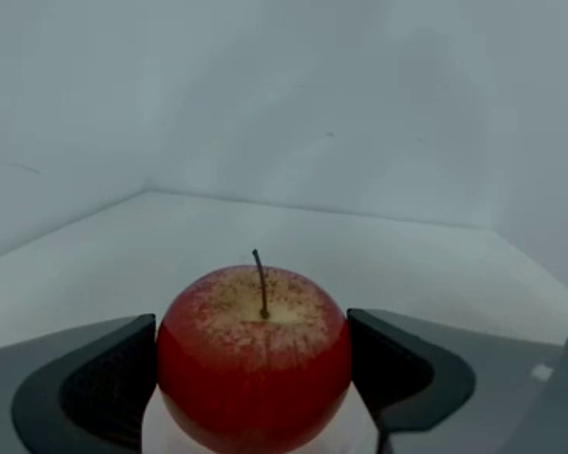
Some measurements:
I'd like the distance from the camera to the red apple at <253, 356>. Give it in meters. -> Relative to the camera, the red apple at <253, 356> sits at a depth of 0.073 m.
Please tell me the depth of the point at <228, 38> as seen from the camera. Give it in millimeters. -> The estimated depth of the point at <228, 38> from the camera is 366 mm.
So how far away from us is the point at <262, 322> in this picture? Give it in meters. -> The camera sees the point at <262, 322> at a depth of 0.082 m.
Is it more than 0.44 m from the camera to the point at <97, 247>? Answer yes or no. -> No
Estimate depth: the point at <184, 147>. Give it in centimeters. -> The camera sees the point at <184, 147> at a depth of 45.7 cm.
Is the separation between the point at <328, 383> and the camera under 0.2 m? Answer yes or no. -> Yes
